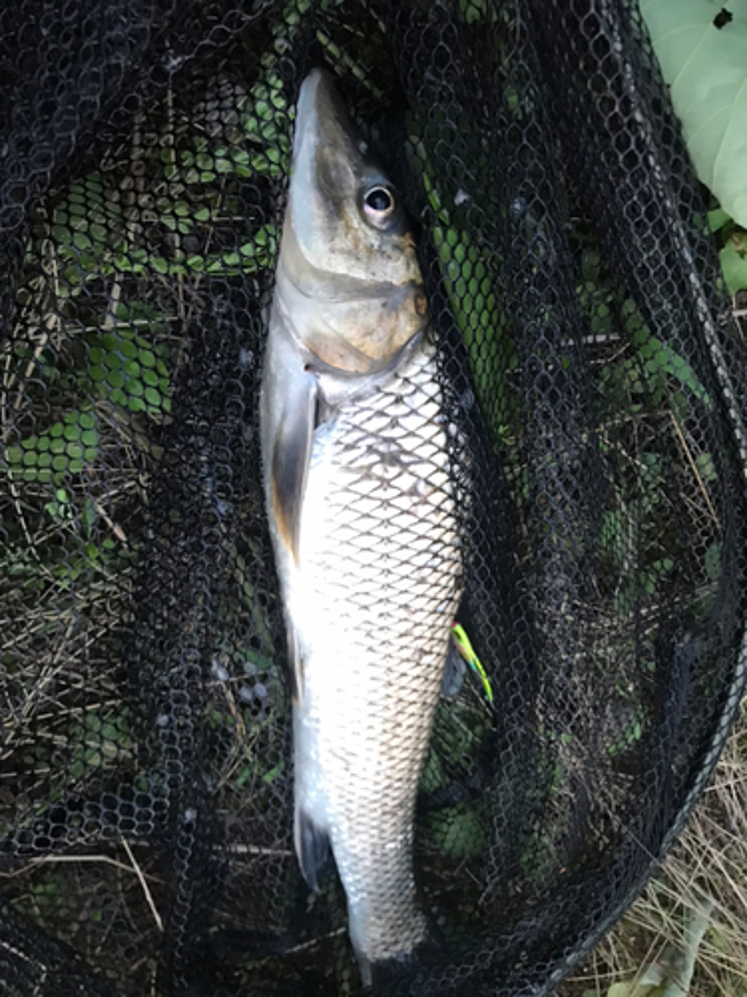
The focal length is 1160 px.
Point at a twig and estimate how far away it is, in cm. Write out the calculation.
Pixel: (144, 886)
Opposite edges: (124, 840), (162, 930)
Span in the image = √((162 − 124)² + (930 − 840)²) = 98 px
Real span ≈ 4.5 cm
Depth = focal length × real span ÷ span in the image = 1160 × 4.5 ÷ 98 = 53.3 cm
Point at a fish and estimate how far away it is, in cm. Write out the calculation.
Pixel: (357, 517)
Opposite edges: (325, 70), (365, 980)
Span in the image = √((365 − 325)² + (980 − 70)²) = 911 px
Real span ≈ 37.0 cm
Depth = focal length × real span ÷ span in the image = 1160 × 37.0 ÷ 911 = 47.1 cm
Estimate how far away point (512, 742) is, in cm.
52.6
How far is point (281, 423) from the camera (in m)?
0.471
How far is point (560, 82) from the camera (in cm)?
46.7
